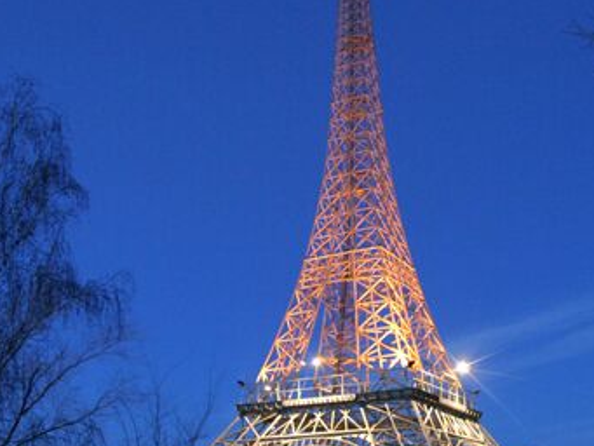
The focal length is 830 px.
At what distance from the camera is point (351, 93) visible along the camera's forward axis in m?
51.9

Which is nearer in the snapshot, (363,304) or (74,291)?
(74,291)

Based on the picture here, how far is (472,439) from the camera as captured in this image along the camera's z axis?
4190cm

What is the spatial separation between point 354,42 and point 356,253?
14.5 meters

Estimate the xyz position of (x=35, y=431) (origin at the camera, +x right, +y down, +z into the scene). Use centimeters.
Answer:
(-426, 340, 1402)

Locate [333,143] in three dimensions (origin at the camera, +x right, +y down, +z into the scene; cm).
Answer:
(232, -496, 5167)

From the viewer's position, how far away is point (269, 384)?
142 feet

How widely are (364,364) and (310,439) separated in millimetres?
4668

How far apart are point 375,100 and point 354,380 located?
60.3ft

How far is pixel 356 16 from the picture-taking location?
2105 inches

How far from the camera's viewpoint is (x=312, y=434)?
1547 inches

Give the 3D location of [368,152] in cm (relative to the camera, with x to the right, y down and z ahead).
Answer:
(439, -432, 5040)

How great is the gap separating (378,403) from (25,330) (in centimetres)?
2795

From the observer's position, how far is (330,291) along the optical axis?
46.6m

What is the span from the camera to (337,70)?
5245cm

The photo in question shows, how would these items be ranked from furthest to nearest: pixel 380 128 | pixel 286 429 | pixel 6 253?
pixel 380 128 → pixel 286 429 → pixel 6 253

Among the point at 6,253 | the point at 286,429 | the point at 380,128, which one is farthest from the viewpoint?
the point at 380,128

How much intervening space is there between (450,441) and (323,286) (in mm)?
11112

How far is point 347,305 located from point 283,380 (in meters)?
6.68

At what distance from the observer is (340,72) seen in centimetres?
5244

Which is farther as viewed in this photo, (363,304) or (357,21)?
(357,21)

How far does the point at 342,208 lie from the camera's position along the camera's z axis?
49.0 metres
